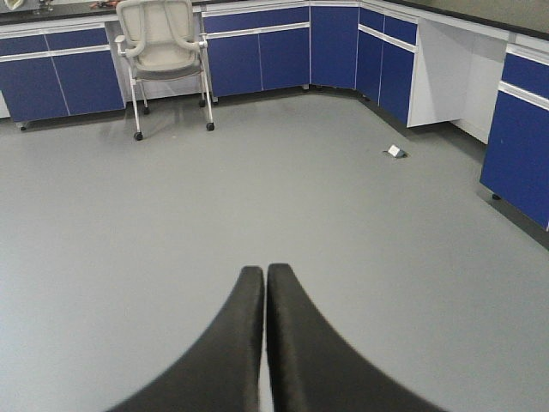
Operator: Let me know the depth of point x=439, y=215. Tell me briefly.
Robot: Roughly 1.78 m.
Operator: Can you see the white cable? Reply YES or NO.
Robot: NO
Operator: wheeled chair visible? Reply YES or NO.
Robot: YES
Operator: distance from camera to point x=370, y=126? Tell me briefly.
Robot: 2.62 m from the camera.
